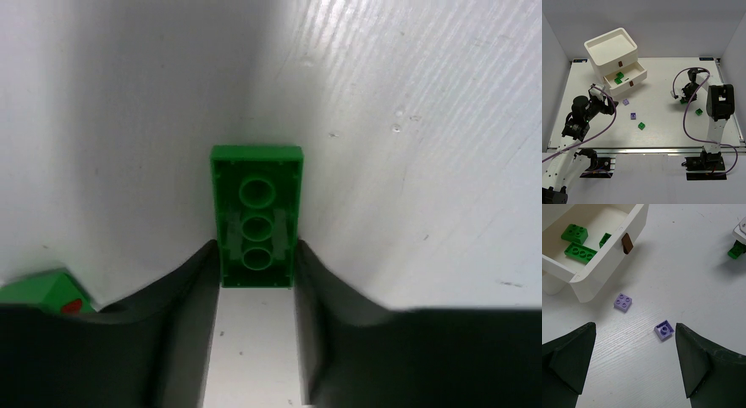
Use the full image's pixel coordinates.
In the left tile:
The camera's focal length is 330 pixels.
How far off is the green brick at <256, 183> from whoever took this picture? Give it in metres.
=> 0.124 metres
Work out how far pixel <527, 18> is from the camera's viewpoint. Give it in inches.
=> 3.9 inches
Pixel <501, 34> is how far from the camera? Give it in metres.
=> 0.102 metres
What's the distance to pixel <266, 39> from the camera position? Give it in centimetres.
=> 10.1 centimetres
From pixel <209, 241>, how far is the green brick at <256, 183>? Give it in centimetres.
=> 3.3 centimetres
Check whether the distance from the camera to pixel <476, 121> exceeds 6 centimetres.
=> yes
